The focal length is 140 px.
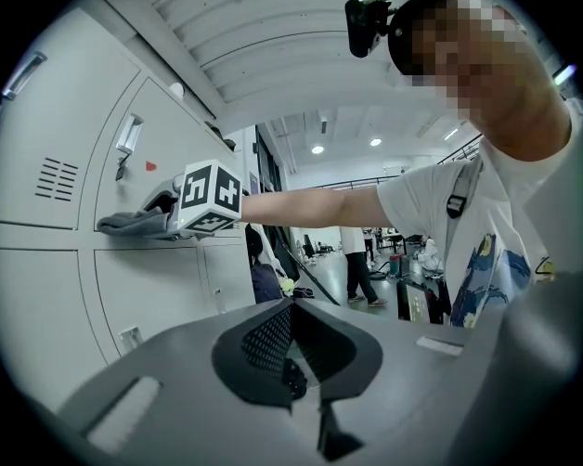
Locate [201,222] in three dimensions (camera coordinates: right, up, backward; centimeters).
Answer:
(-11.5, 1.4, -16.2)

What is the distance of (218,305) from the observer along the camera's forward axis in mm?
399

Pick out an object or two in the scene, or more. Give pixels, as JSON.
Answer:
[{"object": "cloth", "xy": [136, 223]}]

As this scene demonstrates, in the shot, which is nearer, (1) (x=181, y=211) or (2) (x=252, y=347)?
(2) (x=252, y=347)

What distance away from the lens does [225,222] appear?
0.624ft

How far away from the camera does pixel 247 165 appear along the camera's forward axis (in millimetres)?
1867

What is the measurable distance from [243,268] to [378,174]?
23.154ft

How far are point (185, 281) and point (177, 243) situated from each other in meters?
0.098

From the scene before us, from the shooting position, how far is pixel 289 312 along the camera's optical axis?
9.5 centimetres

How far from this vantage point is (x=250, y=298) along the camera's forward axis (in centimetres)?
60.2

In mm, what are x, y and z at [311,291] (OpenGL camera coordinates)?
(259, -761, -1744)

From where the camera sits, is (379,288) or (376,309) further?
(379,288)

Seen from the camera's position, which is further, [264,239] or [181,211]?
[264,239]

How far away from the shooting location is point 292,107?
3.721 ft

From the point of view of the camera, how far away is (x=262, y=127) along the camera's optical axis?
3.725 metres

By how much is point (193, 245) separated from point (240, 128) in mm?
1574

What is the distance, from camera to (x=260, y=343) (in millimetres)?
68

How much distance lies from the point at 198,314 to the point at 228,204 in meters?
0.343
